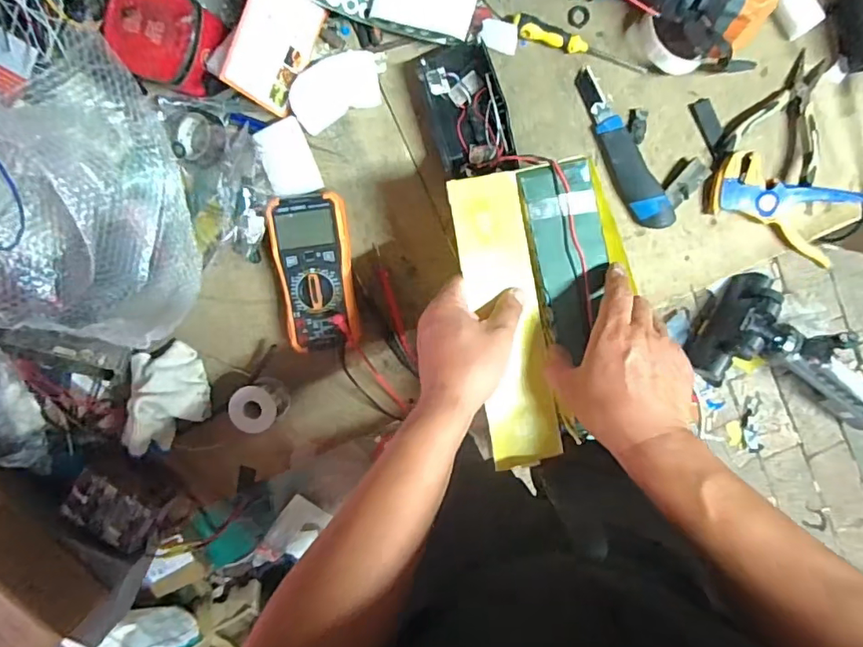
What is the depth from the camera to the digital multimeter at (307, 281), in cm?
60.5
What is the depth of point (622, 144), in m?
0.589
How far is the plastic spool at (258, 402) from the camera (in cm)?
61.6
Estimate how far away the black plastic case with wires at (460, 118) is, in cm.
59.1
